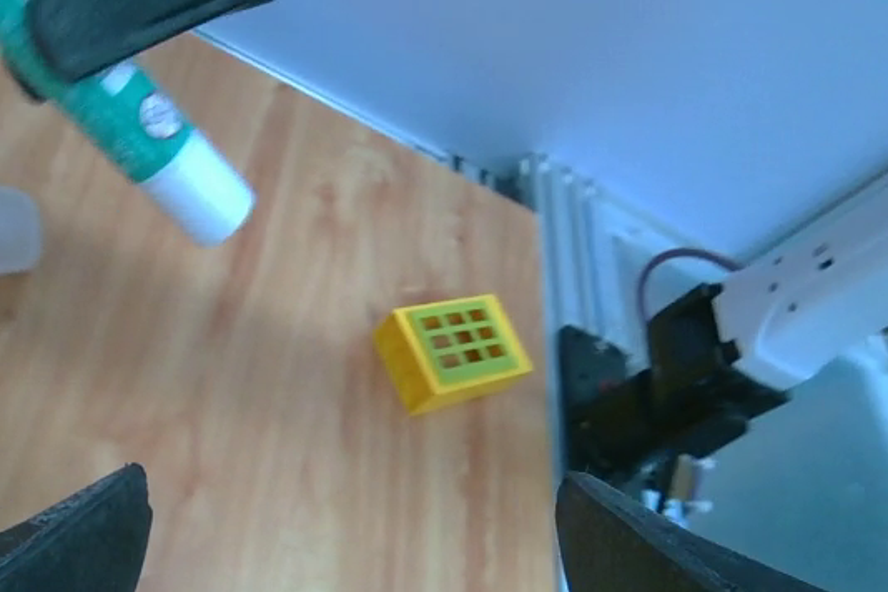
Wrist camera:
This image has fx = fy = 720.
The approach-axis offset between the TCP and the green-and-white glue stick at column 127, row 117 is 0.060 m.
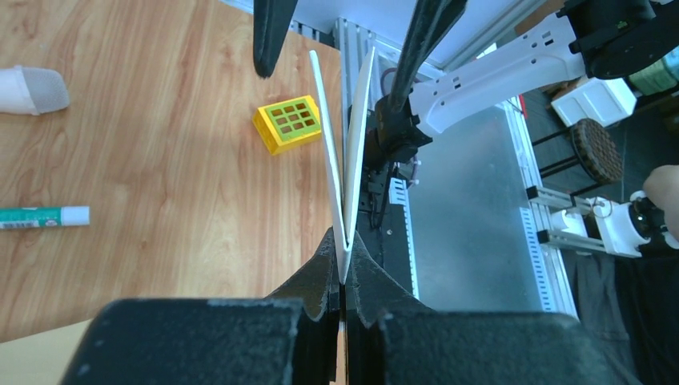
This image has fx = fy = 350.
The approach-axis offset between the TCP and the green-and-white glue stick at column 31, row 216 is 0.110 m.
